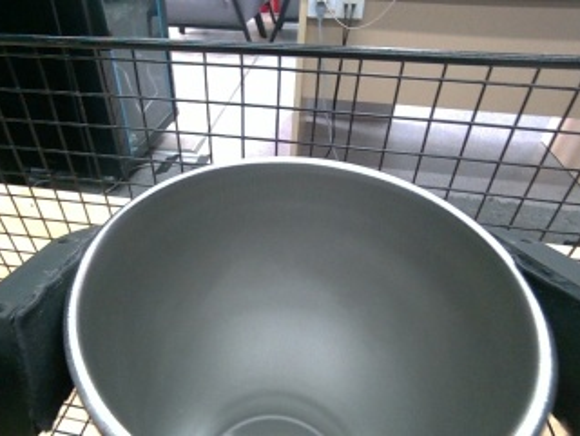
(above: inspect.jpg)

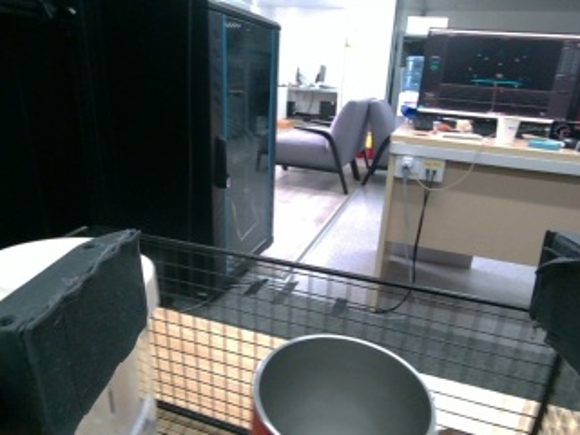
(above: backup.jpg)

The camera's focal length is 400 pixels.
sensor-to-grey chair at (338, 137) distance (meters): 3.33
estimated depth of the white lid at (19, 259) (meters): 0.19
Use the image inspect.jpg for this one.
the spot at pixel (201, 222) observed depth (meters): 0.09
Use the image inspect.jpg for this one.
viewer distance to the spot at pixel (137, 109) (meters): 1.49
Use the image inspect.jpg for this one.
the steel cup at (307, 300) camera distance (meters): 0.11
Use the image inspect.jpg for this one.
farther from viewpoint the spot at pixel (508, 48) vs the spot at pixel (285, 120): spot at pixel (285, 120)
